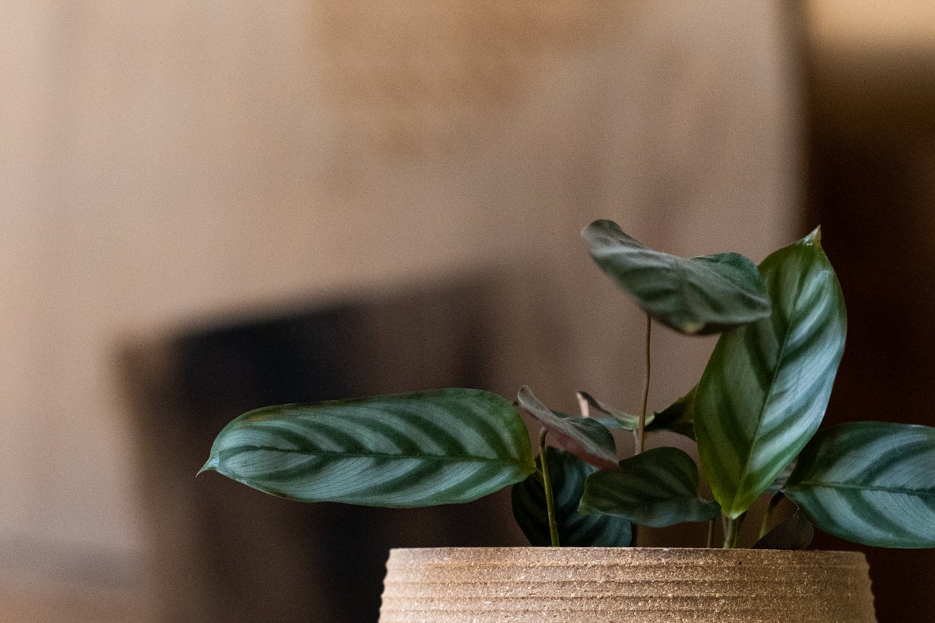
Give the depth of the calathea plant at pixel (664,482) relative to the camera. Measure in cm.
roughly 70.1 cm

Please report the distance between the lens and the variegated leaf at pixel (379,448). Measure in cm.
roughly 69.1 cm

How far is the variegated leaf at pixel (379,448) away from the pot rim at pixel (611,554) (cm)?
roughly 7.5 cm

